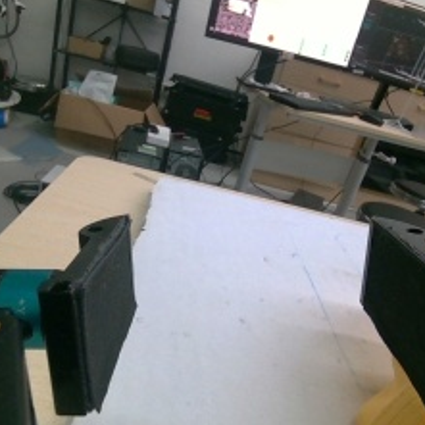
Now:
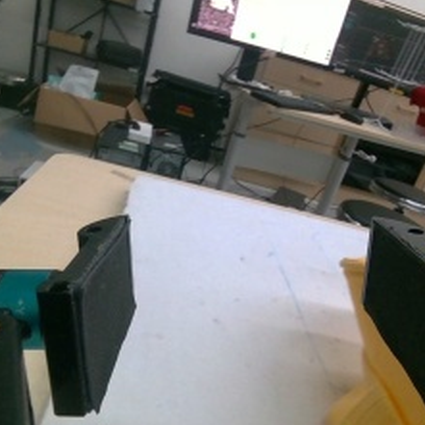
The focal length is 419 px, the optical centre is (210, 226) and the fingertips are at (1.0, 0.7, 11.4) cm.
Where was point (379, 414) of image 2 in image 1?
[413, 414]
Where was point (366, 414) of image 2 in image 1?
[398, 414]
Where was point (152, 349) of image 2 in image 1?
[180, 347]
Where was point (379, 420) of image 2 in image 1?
[413, 420]
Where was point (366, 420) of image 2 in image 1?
[398, 420]
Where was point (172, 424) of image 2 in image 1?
[201, 422]
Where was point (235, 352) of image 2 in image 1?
[262, 352]
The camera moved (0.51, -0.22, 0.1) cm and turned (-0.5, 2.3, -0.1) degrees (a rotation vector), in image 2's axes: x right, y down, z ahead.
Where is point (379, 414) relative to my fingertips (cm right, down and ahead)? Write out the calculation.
Same point in image 1: (413, 414)
Lens distortion: small
Without the rotation = (413, 414) rotated by (0.5, -2.3, 0.1) degrees = (392, 407)
Parallax in x = 392 - 379 = 13 px
Pixels from centre = 392 - 210 = 182 px
Depth = (focal length * move right - pixels from centre * move ahead) / parallax = (419 * 0.51 - 182 * 0.1) / 13 = (213.69 - 18.2) / 13 = 195.49 / 13 = 15.0 cm
Right of the camera = (x - centre x) * depth / focal length = (379 - 210) * 15.0 / 419 = 6.1 cm
Down from the camera = (y - centre y) * depth / focal length = (414 - 226) * 15.0 / 419 = 6.7 cm
Offset = (right, down, depth) - fingertips = (6.1, 6.7, 15.0) - (1.0, 0.7, 11.4) = (5.1, 6.0, 3.6) cm
Would closing now pinch that exact spot? no
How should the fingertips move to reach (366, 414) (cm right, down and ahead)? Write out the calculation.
Same point in image 1: (398, 414)
Lens distortion: small, but the shift is too small to rely on once the turn is undone
Estimated depth ~ 16.2 cm
Right of the camera = (x - centre x) * depth / focal length = (366 - 210) * 16.2 / 419 = 6.0 cm
Down from the camera = (y - centre y) * depth / focal length = (414 - 226) * 16.2 / 419 = 7.3 cm
Offset = (right, down, depth) - fingertips = (6.0, 7.3, 16.2) - (1.0, 0.7, 11.4) = (5.0, 6.6, 4.8) cm
Would closing now pinch that exact spot? no
